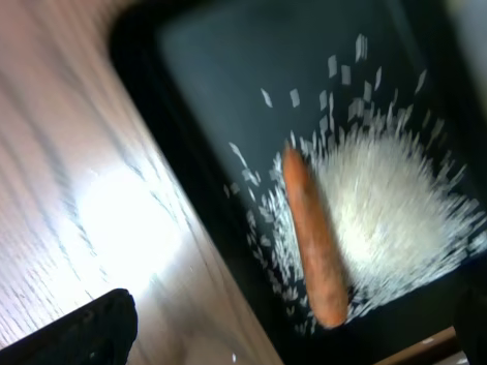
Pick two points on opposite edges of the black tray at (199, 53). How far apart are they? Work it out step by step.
Physical size ≈ 20.4 cm
Opposite edges: (198, 213), (468, 78)
Size in pixels = √((468 − 198)² + (213 − 78)²) = 302 px
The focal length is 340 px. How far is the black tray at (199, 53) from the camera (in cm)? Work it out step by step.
Depth = focal length × physical size ÷ size in pixels = 340 × 20.4 ÷ 302 = 23.0 cm
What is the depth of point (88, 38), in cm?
22.1
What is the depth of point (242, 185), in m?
0.242
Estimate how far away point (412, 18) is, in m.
0.223
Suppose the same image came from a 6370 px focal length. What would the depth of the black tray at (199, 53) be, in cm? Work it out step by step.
Depth = focal length × physical size ÷ size in pixels = 6370 × 20.4 ÷ 302 = 430.3 cm
